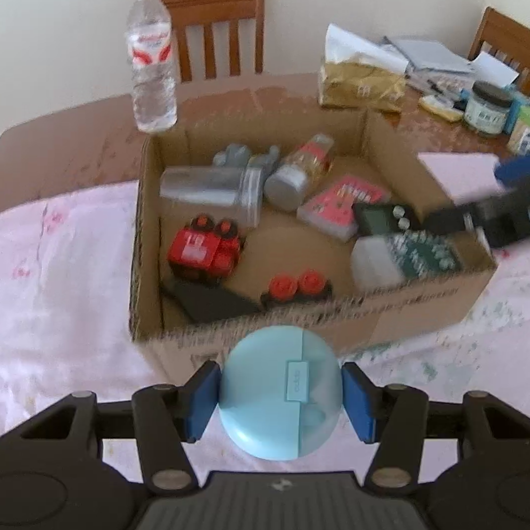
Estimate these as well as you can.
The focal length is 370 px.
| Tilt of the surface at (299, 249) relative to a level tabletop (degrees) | 3 |
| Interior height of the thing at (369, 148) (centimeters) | 6.1 |
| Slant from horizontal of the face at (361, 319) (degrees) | 89 |
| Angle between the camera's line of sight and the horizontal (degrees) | 50 |
